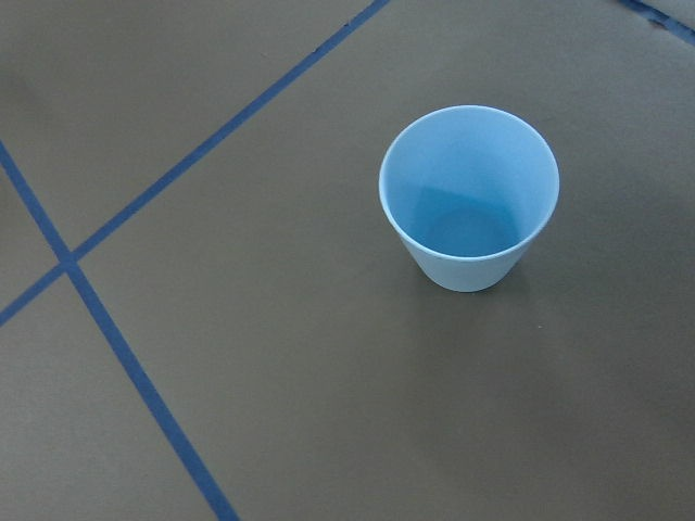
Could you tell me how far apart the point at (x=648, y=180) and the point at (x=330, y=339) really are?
approximately 20.4 cm
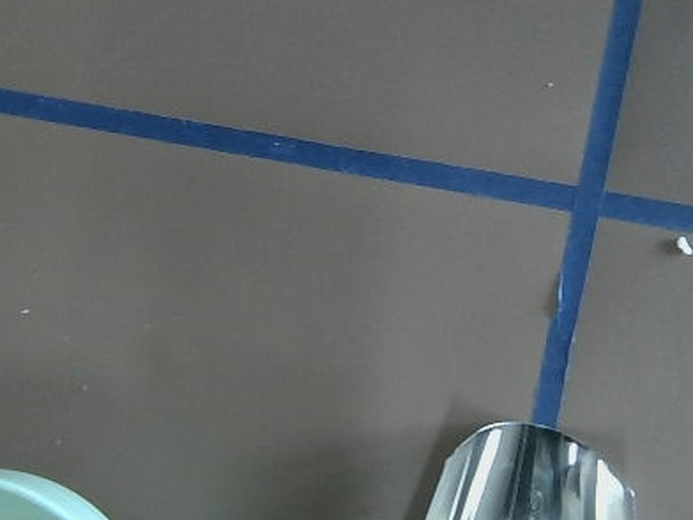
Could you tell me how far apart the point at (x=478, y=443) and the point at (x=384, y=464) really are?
approximately 3.9 cm
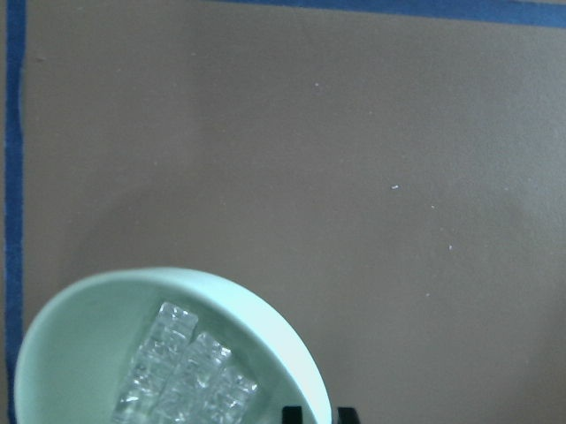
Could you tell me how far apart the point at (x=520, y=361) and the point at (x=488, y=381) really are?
approximately 1.8 cm
